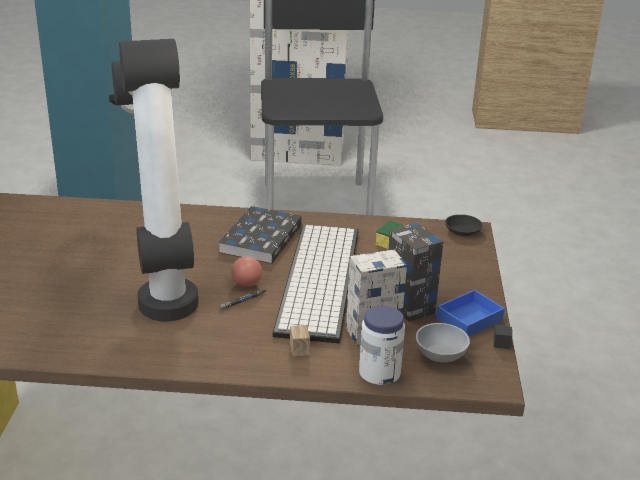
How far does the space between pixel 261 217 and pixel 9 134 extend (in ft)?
8.114

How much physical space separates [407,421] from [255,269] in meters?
0.910

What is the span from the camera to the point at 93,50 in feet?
8.661

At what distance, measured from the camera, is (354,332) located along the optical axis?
1.766m

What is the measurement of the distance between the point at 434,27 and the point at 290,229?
13.318 ft

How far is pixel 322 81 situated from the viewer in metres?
3.623

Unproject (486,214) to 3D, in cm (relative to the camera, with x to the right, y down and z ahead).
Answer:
(66.3, -10.1, 368.5)

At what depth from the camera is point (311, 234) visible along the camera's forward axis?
6.905ft

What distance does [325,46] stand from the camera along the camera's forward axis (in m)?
3.773

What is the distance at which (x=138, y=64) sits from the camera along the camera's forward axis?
1652mm

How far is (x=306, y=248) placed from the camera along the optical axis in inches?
80.45

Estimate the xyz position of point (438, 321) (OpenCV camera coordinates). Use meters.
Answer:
(0.236, 0.162, 1.844)

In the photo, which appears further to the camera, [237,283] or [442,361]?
[237,283]

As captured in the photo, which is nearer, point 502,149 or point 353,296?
point 353,296

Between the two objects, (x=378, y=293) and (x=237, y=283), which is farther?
(x=237, y=283)

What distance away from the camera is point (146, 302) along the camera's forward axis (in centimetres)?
180.8

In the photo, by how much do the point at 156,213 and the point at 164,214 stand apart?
15mm
